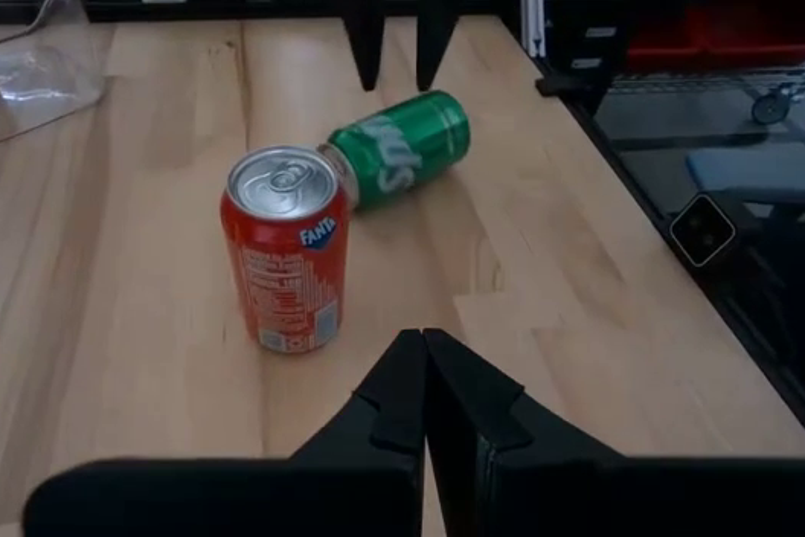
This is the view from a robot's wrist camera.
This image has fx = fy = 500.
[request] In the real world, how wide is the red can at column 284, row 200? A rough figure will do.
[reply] About 6 cm.
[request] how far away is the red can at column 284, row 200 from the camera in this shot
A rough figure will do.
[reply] Roughly 23 cm from the viewpoint.
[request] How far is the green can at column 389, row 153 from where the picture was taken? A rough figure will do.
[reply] About 37 cm from the camera.
